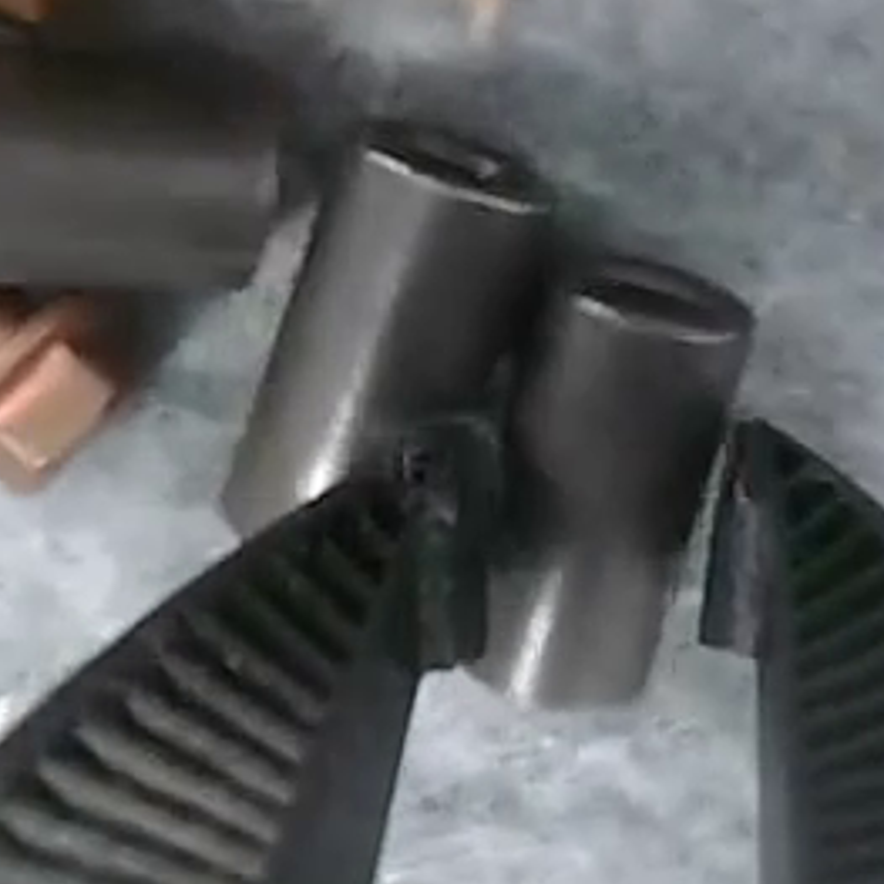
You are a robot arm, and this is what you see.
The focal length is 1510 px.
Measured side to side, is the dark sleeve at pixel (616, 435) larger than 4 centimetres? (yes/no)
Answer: No.
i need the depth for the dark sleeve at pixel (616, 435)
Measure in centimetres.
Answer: 11.5 centimetres.
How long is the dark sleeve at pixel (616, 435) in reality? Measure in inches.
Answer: 1.4 inches.
